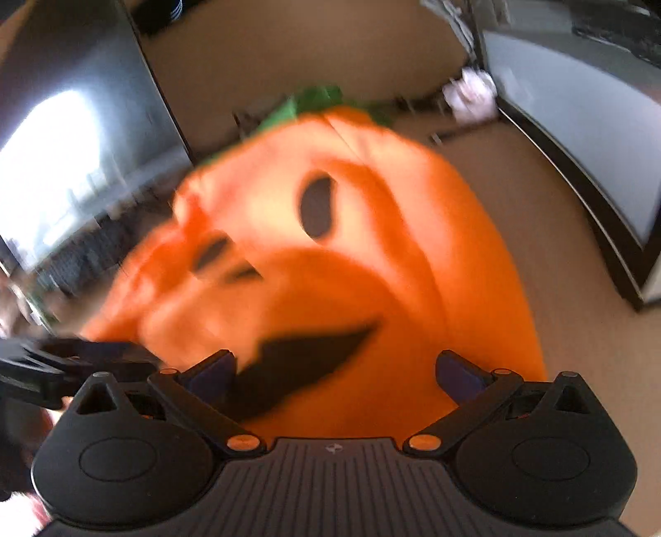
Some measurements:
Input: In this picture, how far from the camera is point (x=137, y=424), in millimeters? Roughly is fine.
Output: 62 mm
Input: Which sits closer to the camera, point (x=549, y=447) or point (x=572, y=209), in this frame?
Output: point (x=549, y=447)
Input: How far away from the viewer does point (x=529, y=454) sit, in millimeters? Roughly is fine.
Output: 51 mm
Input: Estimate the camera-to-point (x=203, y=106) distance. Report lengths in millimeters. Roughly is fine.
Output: 451 mm
